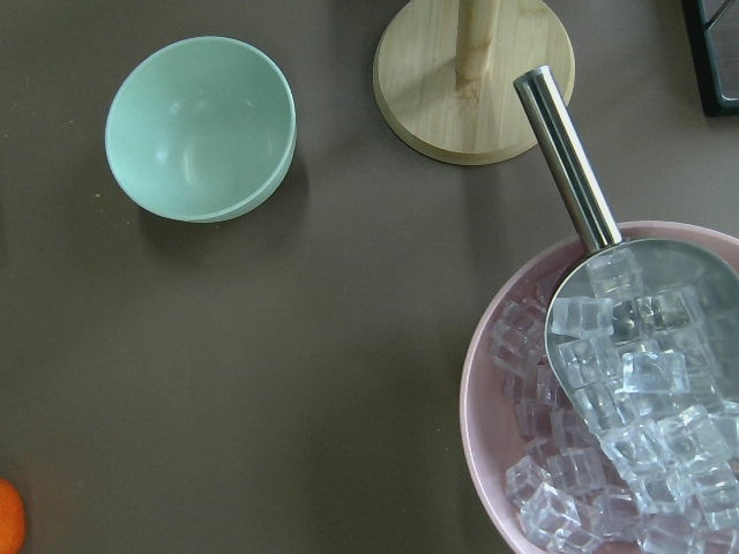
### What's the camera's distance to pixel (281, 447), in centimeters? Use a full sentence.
Pixel (281, 447) sits 37.5 centimeters from the camera.

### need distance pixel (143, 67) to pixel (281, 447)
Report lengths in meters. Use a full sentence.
The straight-line distance between pixel (143, 67) and pixel (281, 447) is 0.285 meters.

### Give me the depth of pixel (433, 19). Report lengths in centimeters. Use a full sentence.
Looking through the camera, pixel (433, 19) is about 41.2 centimeters away.

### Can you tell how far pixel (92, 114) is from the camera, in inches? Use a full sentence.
Along the camera's viewing axis, pixel (92, 114) is 17.4 inches out.

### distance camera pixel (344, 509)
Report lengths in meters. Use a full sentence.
Pixel (344, 509) is at a depth of 0.363 meters.

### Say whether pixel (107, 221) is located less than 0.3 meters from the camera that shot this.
nope

